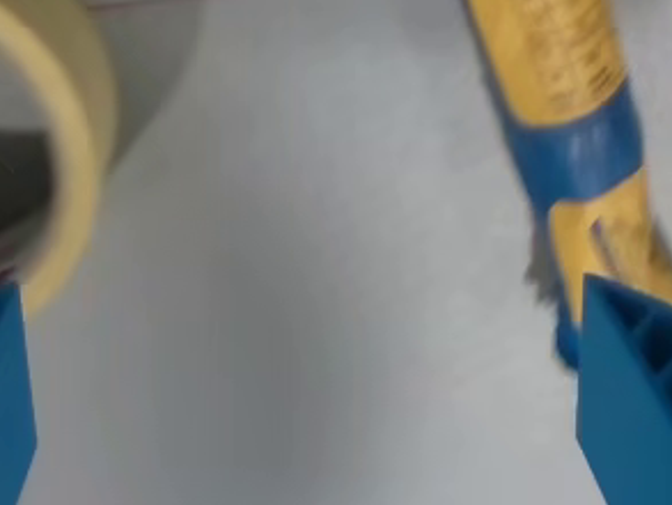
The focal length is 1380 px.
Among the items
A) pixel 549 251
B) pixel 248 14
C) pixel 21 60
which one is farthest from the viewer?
pixel 549 251

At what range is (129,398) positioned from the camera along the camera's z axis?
15.69 inches

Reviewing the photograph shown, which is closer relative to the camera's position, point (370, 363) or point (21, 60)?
point (21, 60)

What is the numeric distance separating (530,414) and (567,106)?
11.1 cm

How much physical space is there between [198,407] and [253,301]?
0.04 meters

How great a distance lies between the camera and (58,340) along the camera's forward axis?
1.281ft

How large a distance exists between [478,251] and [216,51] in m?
0.09

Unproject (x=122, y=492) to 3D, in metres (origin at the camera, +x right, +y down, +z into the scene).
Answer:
(-0.064, 0.072, 0.411)

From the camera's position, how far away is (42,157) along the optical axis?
367 mm

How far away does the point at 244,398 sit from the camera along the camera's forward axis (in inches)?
15.74

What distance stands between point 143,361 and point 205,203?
5.2 cm

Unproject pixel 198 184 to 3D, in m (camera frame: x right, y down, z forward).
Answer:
(-0.037, -0.018, 0.373)

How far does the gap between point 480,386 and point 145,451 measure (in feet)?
0.33

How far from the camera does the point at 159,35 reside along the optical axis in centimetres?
35.7

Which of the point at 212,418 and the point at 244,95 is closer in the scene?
the point at 244,95

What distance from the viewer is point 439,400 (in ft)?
1.32

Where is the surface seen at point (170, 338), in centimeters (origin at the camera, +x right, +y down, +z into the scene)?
(-4.7, 2.4, 39.1)

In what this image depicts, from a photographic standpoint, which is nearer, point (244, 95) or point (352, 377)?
point (244, 95)

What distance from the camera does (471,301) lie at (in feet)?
1.28

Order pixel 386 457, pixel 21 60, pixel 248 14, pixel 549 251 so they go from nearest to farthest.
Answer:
pixel 21 60 → pixel 248 14 → pixel 549 251 → pixel 386 457

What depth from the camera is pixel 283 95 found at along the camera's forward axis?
0.36 metres

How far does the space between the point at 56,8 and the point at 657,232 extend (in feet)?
0.53

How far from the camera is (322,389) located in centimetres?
40.0
